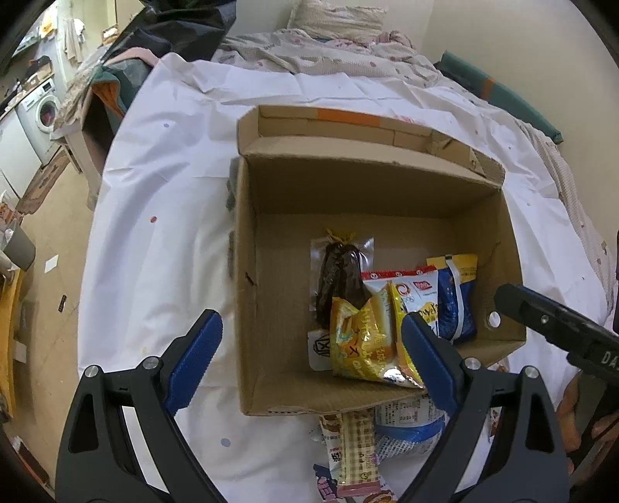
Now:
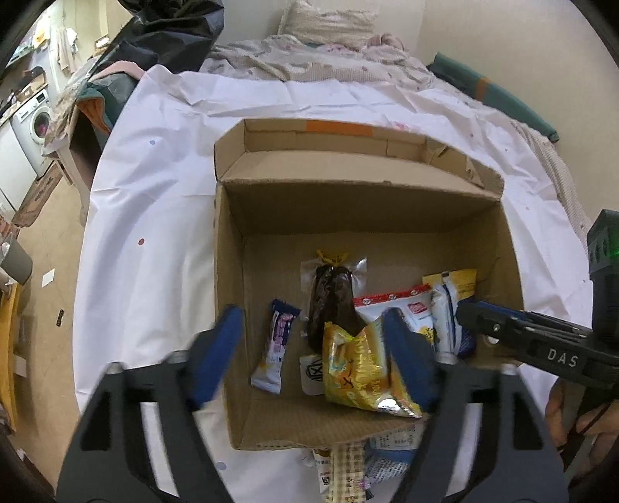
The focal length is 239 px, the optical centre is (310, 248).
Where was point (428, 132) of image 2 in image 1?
[433, 125]
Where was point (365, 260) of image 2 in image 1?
[372, 240]
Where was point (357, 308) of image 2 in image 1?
[364, 281]
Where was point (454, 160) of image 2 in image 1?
[458, 151]
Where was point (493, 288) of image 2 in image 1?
[493, 273]
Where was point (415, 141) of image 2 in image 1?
[421, 133]
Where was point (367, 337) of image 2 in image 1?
[373, 308]
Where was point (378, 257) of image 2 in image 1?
[385, 238]
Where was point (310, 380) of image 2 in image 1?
[317, 355]
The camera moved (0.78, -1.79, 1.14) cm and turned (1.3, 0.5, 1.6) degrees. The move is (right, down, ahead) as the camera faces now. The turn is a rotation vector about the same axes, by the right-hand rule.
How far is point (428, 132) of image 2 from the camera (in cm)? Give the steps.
Same point in image 1: (433, 125)
Lens distortion: too large to triangulate
Estimated depth ≈ 48.1 cm
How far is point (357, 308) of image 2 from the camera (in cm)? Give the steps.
Same point in image 1: (364, 281)
Lens distortion: small
Without the rotation = (364, 281) rotated by (-1.3, -0.5, -1.6) degrees = (363, 285)
Disparity in y = 285 − 308 = -23 px
Pixels from centre = 285 − 248 = 37 px
Depth = (focal length × move down − pixels from centre × move ahead) / disparity = (239 × (-1.79) − 37 × 1.14) / (-23) = (-427.81 − 42.18) / (-23) = -469.99 / (-23) = 20.4 cm
